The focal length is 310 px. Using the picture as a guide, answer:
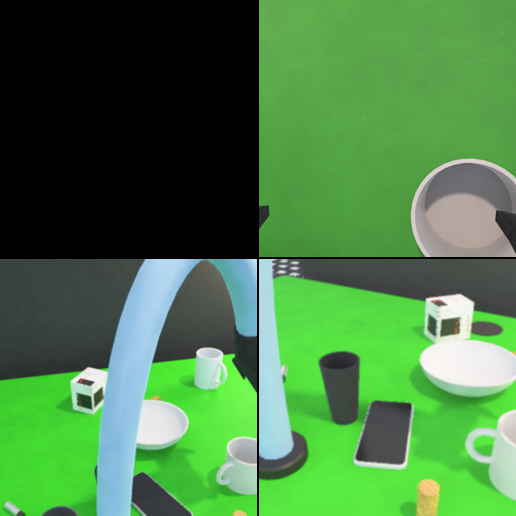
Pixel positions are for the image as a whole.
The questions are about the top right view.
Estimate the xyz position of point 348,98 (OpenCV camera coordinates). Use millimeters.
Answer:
(-44, -34, 348)

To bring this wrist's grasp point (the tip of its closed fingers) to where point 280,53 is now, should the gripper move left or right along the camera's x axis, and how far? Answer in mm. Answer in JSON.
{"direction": "left", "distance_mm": 129}

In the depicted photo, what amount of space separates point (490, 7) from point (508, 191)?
19.1 centimetres

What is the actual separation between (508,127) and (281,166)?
255 millimetres

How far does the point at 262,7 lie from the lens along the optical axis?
1.268 ft

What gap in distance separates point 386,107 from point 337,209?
4.92 inches

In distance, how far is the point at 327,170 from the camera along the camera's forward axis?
0.34 metres

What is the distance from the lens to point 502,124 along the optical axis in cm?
30.9

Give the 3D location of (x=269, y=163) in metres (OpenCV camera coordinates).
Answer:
(-0.140, 0.042, 0.361)

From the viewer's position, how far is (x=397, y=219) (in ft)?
1.05

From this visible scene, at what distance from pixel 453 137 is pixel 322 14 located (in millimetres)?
213

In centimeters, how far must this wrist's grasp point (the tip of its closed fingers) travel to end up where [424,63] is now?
22.9

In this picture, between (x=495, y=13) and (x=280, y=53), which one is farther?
(x=280, y=53)

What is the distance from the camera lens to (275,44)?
37.6 cm

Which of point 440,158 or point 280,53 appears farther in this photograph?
point 280,53

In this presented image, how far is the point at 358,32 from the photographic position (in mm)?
354

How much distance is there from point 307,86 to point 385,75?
0.10 metres

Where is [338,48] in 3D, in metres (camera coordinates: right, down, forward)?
(-0.057, -0.094, 0.357)

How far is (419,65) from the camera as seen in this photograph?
0.33 metres

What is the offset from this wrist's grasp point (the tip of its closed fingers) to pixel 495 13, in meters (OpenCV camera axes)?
(0.115, -0.158, 0.187)

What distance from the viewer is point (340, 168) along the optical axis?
34.1 centimetres

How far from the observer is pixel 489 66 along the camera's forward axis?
0.32 metres

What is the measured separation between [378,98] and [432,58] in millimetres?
73
